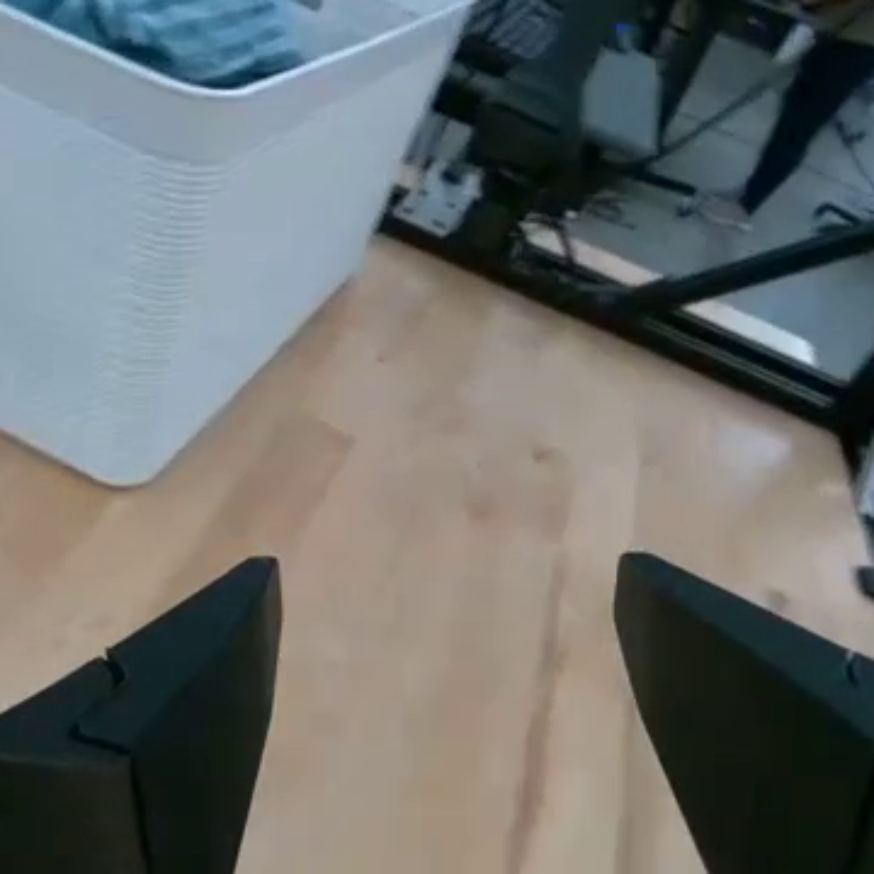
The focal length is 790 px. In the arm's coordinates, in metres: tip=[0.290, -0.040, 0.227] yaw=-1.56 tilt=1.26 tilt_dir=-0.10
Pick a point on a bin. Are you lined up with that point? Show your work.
Bin: at (49, 243)
Where the gripper would land if it went straight down: below the image
Gap right in the image ≈ -0.116 m
Gap up in the image ≈ 0.223 m
Image right, in the arm's axes = (cos(yaw), sin(yaw)) = (cos(-1.56), sin(-1.56)) = (0.011, -1.000)
Image up, in the arm's axes = (-sin(yaw), cos(yaw)) = (1.000, 0.011)
Move = gap right * image right + gap up * image up = -0.116 * (0.011, -1.000) + 0.223 * (1.000, 0.011) = (0.222, 0.118) m
Goal = tip + move = (0.290, -0.040) + (0.222, 0.118) = (0.512, 0.078) m
Distance to move = sqrt(0.222^2 + 0.118^2) = 0.251 m
Lined up (within 0.02 m)? 0.251 >= 0.02, so no
